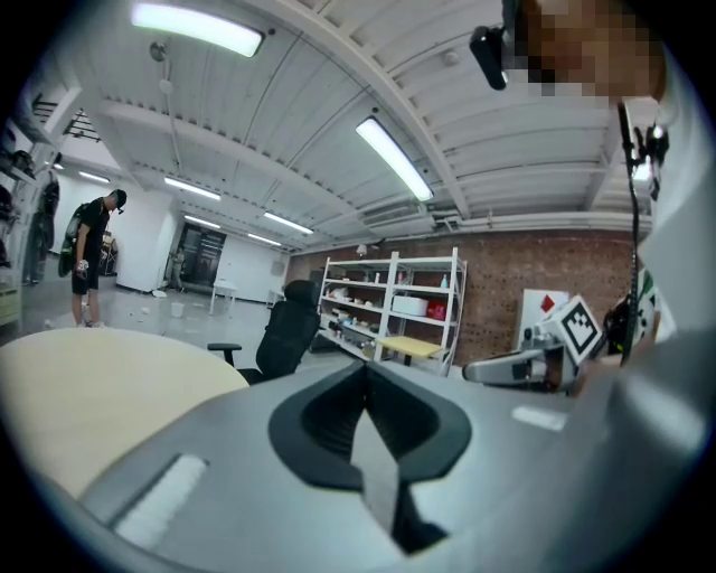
Input: Is pixel x=386, y=235 further back in the scene than pixel x=336, y=357?
Output: Yes
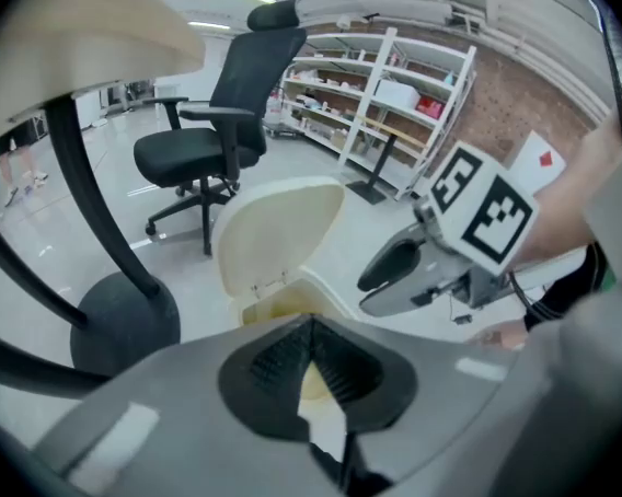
Input: Is pixel x=379, y=217 further back in the scene than pixel x=444, y=246?
Output: Yes
